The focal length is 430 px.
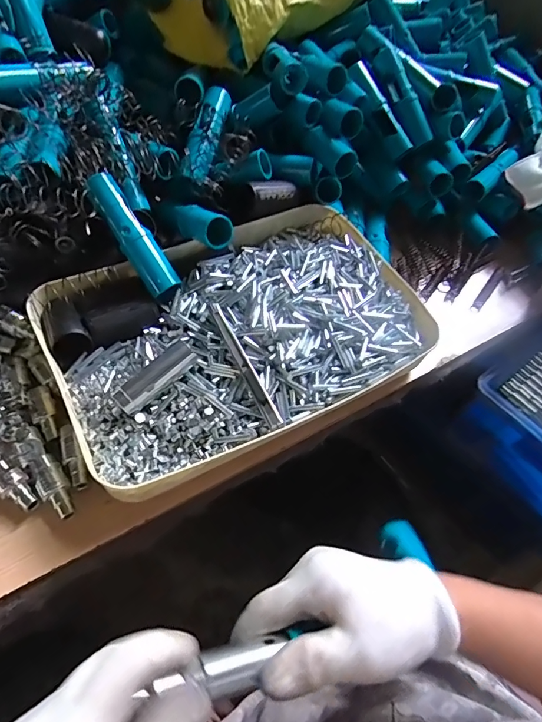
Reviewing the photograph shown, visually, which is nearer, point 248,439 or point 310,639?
point 310,639

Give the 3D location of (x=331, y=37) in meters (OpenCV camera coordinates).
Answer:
(0.079, -0.423, 0.558)

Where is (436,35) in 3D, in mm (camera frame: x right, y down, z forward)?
(232, -457, 598)

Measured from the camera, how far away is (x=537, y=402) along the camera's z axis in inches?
22.45

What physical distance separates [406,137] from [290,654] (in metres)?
0.531

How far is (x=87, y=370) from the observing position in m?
0.366

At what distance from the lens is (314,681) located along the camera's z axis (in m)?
0.229

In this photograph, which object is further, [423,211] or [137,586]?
[137,586]

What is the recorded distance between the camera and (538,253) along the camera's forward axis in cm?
54.4

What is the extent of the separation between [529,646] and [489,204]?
0.508 metres

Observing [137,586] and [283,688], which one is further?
[137,586]

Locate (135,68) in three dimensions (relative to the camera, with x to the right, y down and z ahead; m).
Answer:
(-0.165, -0.358, 0.522)

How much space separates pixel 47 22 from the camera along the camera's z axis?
472mm

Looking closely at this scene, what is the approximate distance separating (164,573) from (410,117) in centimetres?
82.4

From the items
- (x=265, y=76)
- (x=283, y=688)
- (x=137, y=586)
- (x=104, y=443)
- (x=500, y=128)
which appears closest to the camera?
(x=283, y=688)

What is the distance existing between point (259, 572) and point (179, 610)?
0.166m

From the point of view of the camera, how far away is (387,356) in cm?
37.8

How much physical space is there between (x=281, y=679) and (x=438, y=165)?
536 millimetres

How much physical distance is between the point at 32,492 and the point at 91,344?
0.124m

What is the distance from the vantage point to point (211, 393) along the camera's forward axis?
34.3 cm

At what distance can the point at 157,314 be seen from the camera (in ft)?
1.265

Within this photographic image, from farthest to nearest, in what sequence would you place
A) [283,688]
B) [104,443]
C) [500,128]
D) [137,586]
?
[137,586] > [500,128] > [104,443] > [283,688]

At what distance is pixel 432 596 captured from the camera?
25.6cm
